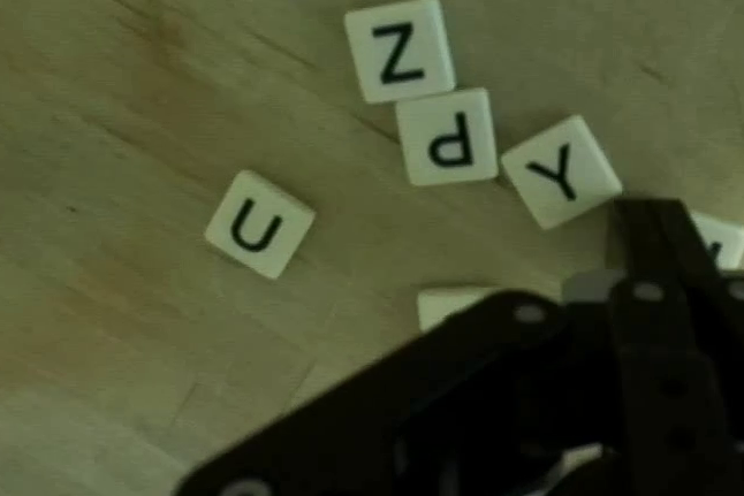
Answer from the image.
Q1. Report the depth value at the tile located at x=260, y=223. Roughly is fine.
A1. around 7 in

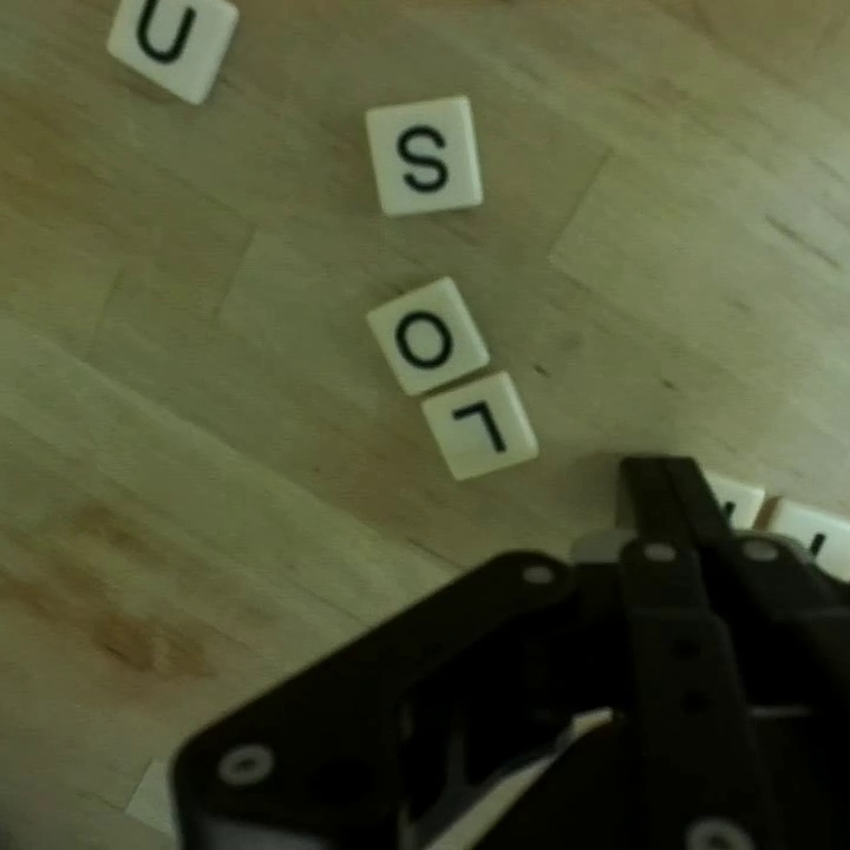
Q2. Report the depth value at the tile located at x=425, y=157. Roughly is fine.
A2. around 6 in

